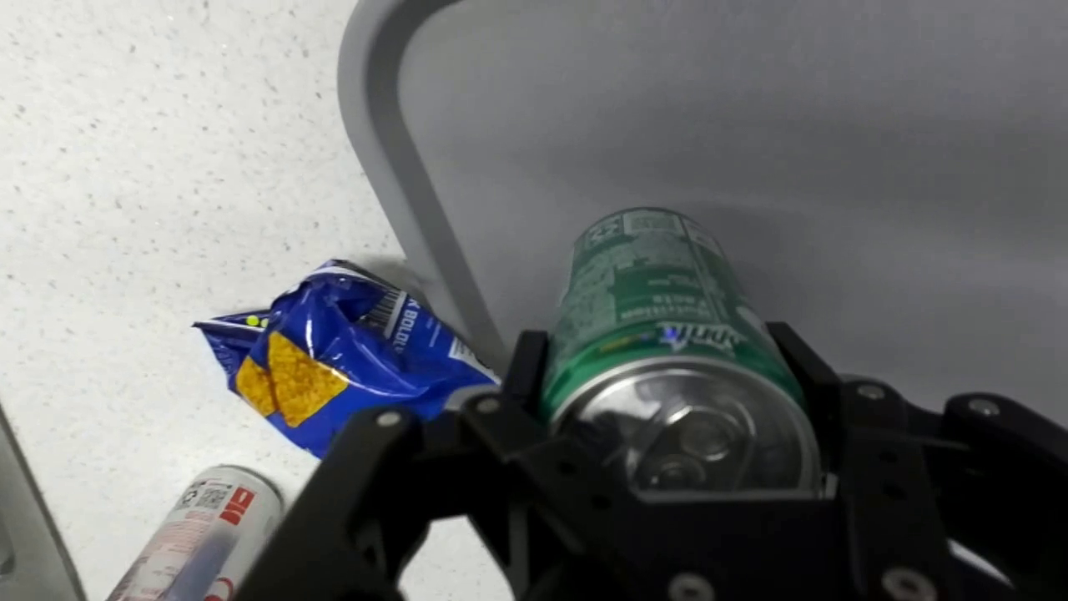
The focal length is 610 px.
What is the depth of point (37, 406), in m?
0.36
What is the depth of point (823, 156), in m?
0.26
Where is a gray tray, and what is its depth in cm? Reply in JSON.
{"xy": [843, 126], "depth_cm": 25.0}
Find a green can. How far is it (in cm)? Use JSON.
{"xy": [672, 391], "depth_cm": 12.1}
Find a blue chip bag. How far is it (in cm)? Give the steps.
Location: (346, 349)
Opposite edges: (247, 401), (432, 315)
Apparent span = √((432 - 247)² + (401 - 315)²) = 204 px
Real span ≈ 9.6 cm
Distance from the camera = focal length × real span / apparent span = 610 × 9.6 / 204 = 28.7 cm
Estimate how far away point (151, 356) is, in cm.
33.4
